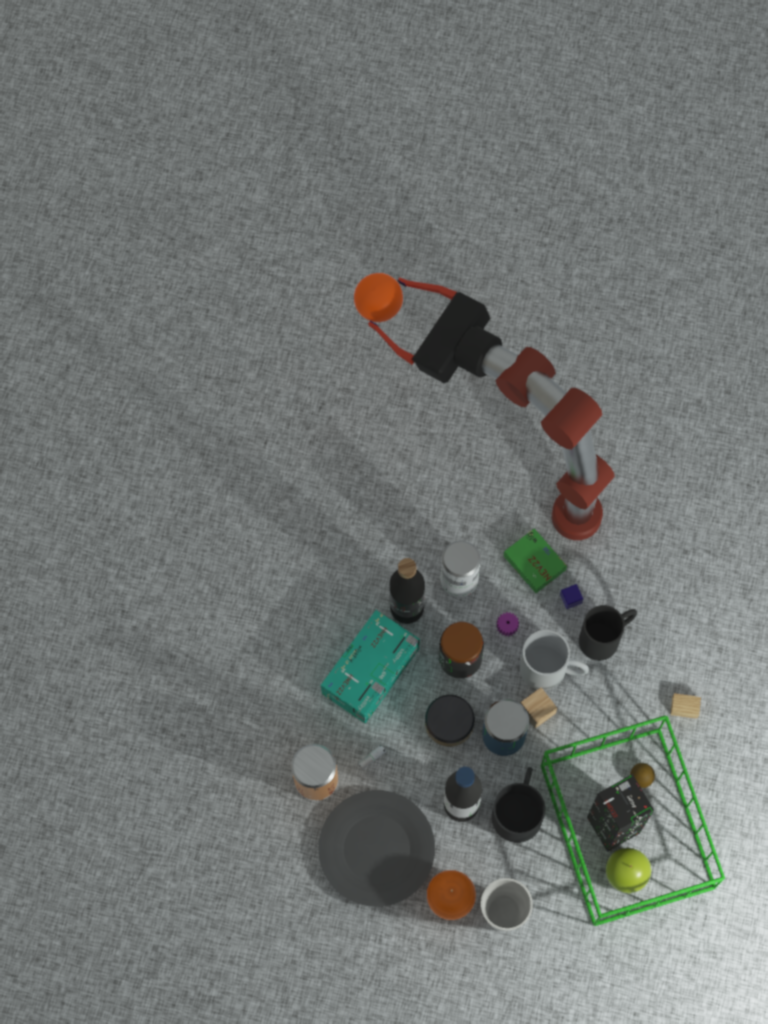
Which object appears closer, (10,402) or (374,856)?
(374,856)

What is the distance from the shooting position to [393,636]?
10.968 feet

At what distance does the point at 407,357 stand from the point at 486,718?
24.16 inches

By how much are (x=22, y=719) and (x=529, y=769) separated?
2.864ft

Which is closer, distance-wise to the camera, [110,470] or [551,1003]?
[551,1003]

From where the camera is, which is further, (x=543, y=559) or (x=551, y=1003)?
(x=543, y=559)

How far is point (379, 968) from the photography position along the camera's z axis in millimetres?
3219

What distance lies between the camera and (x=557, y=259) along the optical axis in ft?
11.978

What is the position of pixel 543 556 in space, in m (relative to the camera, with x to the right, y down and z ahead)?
(0.279, 0.078, 3.426)

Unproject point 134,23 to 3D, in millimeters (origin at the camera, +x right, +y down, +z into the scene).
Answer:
(-488, -956, 3834)

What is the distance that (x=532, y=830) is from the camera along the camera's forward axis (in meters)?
3.215

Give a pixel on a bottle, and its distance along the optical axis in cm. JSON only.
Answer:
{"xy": [407, 592], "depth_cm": 326.9}

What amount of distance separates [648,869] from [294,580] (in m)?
0.788

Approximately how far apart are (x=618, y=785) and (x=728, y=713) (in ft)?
1.119

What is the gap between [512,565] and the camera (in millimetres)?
3443

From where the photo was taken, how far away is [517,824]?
3.292 metres

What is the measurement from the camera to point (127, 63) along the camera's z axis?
3804 millimetres

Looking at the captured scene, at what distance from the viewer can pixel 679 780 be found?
10.810ft

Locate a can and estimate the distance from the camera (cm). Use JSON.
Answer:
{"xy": [505, 727], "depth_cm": 324.0}
